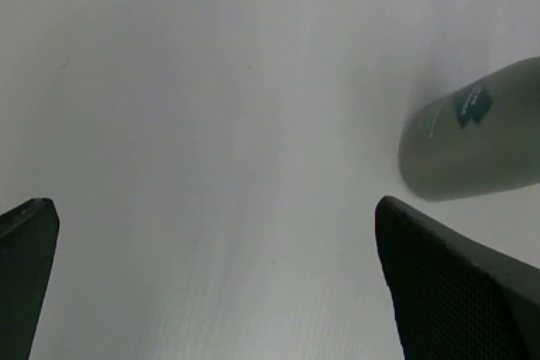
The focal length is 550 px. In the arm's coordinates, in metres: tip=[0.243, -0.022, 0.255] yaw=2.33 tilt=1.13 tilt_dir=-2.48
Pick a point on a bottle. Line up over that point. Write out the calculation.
Bottle: at (505, 133)
Going straight down, the gripper lands at: (149, 252)
Gap right in the picture ~ 0.195 m
Gap up in the picture ~ 0.062 m
Picture right, in the arm's axes = (cos(yaw), sin(yaw)) = (cos(2.33), sin(2.33)) = (-0.688, 0.725)
Picture up, in the arm's axes = (-sin(yaw), cos(yaw)) = (-0.725, -0.688)
Move = gap right * picture right + gap up * picture up = 0.195 * (-0.688, 0.725) + 0.062 * (-0.725, -0.688) = (-0.179, 0.099) m
Goal = tip + move = (0.243, -0.022) + (-0.179, 0.099) = (0.064, 0.077) m
Distance to move = sqrt((-0.179)**2 + 0.099**2) = 0.205 m
Lined up before the move (within 0.02 m)? 0.205 >= 0.02, so no
